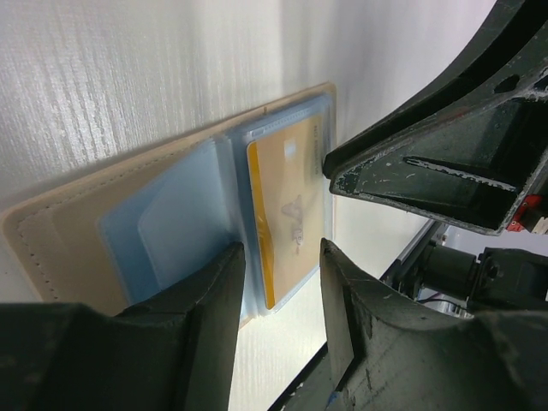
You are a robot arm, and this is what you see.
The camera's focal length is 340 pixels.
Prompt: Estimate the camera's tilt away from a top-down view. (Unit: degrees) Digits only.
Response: 54

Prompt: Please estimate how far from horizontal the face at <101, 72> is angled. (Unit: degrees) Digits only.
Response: 0

